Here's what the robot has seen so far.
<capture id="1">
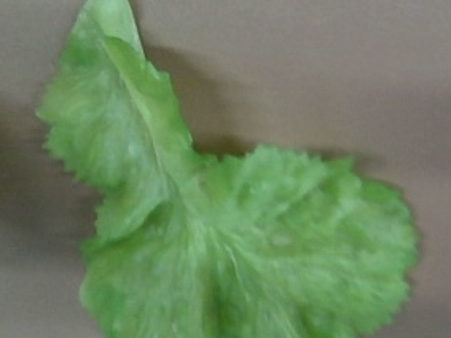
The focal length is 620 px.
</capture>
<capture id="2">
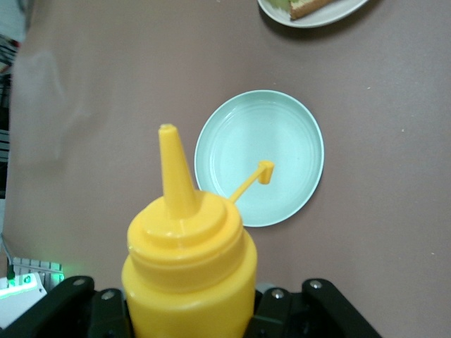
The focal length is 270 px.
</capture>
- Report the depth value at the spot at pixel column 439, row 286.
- 304 millimetres
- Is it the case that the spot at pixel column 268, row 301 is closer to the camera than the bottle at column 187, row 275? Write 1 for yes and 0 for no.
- 0
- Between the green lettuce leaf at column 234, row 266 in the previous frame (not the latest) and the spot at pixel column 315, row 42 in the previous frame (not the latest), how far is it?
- 87 millimetres
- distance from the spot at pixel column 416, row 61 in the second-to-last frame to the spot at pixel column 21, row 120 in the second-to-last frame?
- 144 millimetres
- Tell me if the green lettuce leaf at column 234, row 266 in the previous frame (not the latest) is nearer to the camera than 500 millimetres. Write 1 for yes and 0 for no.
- 1
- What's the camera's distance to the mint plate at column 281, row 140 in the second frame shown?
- 399 millimetres
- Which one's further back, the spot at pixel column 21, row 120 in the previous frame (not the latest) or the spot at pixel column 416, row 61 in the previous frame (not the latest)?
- the spot at pixel column 21, row 120 in the previous frame (not the latest)
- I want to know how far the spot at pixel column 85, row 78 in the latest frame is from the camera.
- 631 millimetres
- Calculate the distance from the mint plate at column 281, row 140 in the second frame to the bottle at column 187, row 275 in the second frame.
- 338 millimetres
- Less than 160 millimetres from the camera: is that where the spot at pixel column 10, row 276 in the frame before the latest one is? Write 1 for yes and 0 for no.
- 0
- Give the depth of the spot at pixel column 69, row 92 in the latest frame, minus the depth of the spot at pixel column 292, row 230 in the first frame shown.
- 430 millimetres
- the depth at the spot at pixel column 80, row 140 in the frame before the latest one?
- 226 millimetres
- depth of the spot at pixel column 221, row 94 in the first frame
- 222 millimetres
